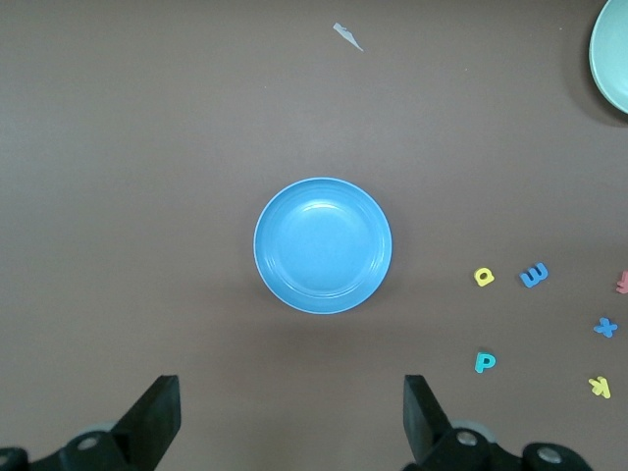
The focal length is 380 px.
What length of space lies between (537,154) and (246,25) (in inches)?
17.93

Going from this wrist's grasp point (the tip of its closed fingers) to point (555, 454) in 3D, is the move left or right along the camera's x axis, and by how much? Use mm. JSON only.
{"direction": "right", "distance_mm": 70}

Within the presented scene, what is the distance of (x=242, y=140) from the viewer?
1.826 ft

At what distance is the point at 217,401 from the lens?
60.3 cm

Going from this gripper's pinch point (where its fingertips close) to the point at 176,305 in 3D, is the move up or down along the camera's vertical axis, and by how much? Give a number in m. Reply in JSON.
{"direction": "down", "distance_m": 0.040}

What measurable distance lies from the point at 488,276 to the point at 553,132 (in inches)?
8.84

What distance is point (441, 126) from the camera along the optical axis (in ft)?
1.78

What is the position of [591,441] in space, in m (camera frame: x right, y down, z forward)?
(0.426, 0.313, 0.587)

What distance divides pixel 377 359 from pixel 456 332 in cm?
12.8

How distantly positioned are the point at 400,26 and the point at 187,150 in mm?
353

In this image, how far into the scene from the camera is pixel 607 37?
1.664 ft

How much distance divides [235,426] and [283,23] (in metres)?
0.62

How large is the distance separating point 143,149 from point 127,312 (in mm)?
253

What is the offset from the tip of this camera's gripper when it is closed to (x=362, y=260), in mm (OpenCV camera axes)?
(77, -32, 397)

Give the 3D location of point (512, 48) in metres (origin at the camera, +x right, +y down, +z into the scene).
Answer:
(0.274, -0.268, 0.528)

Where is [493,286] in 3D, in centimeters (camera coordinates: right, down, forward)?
(26.3, 6.9, 56.6)

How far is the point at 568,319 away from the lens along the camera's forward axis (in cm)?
56.7

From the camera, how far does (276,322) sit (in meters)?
0.58

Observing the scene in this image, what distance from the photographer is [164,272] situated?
0.58m

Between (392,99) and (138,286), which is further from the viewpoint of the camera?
(138,286)

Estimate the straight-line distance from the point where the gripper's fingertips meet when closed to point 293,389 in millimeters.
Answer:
465

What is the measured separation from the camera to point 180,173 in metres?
0.56

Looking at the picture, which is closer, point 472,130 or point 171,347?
point 472,130

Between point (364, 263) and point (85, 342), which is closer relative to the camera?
point (364, 263)

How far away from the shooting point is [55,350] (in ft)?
1.98
